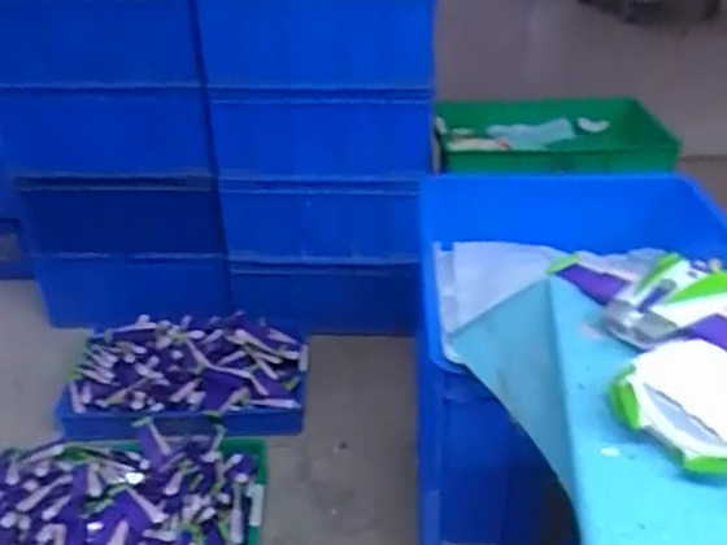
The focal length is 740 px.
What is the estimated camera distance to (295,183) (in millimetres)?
1720

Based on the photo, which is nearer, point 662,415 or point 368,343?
point 662,415

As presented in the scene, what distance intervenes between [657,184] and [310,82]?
2.605ft

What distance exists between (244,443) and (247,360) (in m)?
0.211

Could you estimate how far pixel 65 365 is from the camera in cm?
173.5

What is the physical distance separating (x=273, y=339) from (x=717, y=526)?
1243 mm

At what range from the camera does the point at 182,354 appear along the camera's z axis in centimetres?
163.5

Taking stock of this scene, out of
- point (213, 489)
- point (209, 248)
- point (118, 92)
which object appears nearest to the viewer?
point (213, 489)

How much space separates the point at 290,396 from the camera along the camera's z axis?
1.552 meters

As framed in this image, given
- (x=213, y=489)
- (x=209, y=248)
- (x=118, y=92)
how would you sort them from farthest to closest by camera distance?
(x=209, y=248) > (x=118, y=92) > (x=213, y=489)

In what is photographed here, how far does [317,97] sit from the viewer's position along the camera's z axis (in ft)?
5.751

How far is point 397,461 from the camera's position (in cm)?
138.2

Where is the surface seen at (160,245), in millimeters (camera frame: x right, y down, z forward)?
(-485, -64, 1766)

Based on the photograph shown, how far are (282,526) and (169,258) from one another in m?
0.701

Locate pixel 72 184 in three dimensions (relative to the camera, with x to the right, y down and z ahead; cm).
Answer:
(-67.2, -20.2, 170.7)

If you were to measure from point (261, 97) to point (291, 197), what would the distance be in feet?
0.807

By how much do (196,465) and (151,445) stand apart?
116mm

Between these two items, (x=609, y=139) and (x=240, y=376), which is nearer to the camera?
(x=240, y=376)

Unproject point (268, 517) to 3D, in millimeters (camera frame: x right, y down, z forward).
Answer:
(-187, 478, 1447)

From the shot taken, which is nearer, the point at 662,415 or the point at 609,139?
the point at 662,415

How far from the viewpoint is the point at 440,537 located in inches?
40.71

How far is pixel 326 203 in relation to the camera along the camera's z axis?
174.7 cm

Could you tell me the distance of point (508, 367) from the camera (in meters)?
0.795
